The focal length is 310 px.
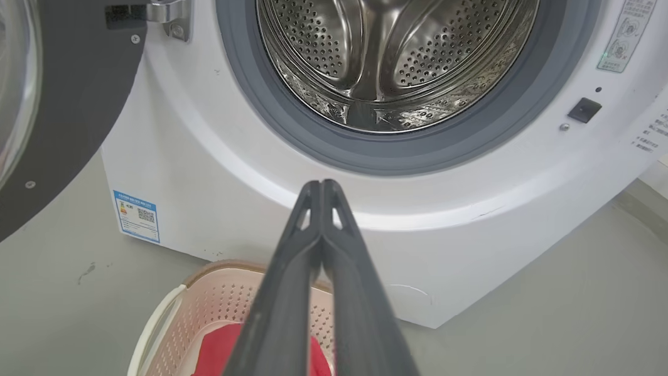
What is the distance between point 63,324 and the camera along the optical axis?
0.444 m

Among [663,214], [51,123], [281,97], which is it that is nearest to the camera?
[51,123]

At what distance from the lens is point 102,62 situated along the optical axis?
24.0 cm

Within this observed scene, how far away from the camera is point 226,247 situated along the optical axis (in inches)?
20.09

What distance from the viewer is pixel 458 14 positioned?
23.87 inches

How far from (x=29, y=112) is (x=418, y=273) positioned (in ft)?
1.557

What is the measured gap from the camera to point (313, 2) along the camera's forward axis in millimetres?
612

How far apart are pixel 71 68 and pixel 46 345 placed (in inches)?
16.79

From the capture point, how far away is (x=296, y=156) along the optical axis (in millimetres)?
391

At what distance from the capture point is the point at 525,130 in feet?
1.080

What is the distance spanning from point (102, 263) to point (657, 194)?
6.733 ft

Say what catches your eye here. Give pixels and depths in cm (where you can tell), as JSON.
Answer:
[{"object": "red clothes", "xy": [220, 354]}, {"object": "basket", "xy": [166, 343], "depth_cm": 37.6}]

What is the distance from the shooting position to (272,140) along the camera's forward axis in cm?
38.0

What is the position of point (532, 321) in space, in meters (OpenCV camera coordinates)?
(0.459, 0.309, 0.727)

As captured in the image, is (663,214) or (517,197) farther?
(663,214)

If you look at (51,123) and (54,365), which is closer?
(51,123)

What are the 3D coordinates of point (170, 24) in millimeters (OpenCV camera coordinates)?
(-164, -163, 293)

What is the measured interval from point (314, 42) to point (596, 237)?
1149 millimetres
